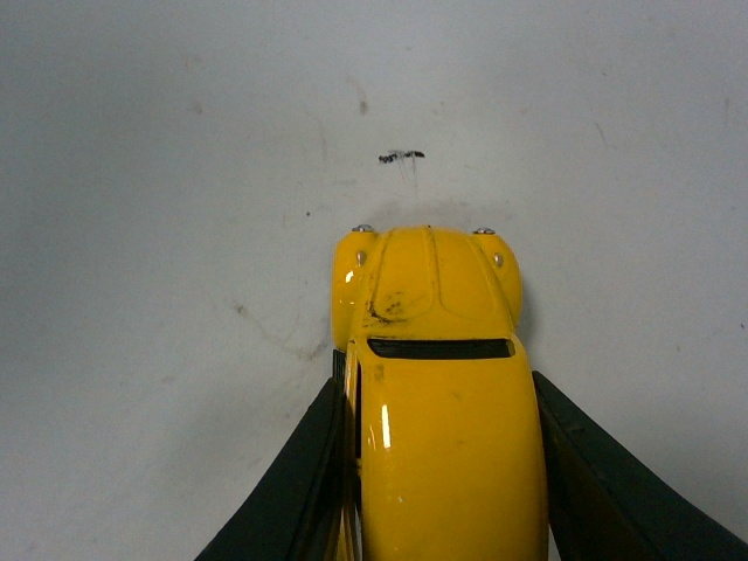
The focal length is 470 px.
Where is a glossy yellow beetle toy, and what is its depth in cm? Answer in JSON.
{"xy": [445, 468], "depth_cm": 7.7}
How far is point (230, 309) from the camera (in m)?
0.128
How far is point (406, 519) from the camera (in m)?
0.075
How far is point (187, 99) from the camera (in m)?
0.155
